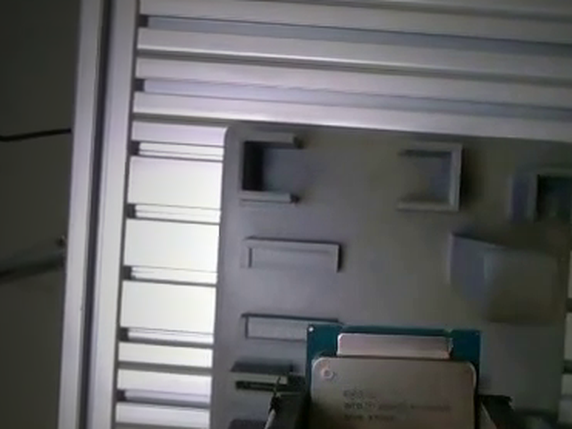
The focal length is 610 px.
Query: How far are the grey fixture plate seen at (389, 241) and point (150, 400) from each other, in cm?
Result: 18.4 cm
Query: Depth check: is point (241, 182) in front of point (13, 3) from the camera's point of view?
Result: yes
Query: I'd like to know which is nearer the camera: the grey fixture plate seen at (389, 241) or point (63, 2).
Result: the grey fixture plate seen at (389, 241)
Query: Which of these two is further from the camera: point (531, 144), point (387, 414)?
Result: point (531, 144)
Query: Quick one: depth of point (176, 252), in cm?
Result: 39.3 cm
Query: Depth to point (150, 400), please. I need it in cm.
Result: 39.7 cm
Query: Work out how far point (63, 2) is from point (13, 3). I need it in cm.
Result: 10.4 cm
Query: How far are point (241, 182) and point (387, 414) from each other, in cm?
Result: 20.8 cm
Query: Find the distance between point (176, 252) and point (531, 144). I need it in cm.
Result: 23.1 cm
